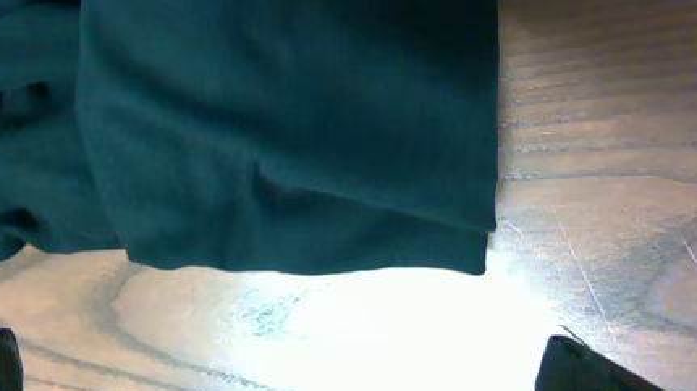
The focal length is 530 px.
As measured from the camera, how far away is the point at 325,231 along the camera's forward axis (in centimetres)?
18.9

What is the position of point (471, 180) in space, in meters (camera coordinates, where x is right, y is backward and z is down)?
(0.041, -0.187, -0.005)

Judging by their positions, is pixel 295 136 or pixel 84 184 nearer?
pixel 295 136

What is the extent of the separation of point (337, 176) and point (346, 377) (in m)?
0.10

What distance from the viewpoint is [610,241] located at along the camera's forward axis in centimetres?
20.1

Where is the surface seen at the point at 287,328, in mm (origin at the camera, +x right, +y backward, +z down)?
(-28, -238, 60)

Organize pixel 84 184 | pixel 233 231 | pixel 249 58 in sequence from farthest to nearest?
pixel 84 184
pixel 233 231
pixel 249 58

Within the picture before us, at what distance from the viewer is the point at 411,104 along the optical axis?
17.9 centimetres

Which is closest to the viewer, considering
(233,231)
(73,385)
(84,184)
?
(233,231)

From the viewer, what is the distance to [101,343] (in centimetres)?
26.6

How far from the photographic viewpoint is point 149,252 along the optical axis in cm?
20.1

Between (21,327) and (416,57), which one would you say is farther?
(21,327)

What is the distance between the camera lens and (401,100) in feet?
0.59

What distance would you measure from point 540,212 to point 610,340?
53mm

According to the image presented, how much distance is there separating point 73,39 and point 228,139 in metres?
0.09

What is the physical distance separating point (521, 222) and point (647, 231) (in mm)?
41

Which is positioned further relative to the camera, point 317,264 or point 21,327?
point 21,327

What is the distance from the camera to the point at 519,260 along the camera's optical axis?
0.687 feet

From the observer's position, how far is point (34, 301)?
0.27 meters

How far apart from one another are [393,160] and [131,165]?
96 millimetres

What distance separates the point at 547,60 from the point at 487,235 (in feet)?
0.22

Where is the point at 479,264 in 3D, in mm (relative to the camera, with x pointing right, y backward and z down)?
(49, -209, 26)

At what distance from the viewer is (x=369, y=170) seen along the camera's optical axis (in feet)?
0.58
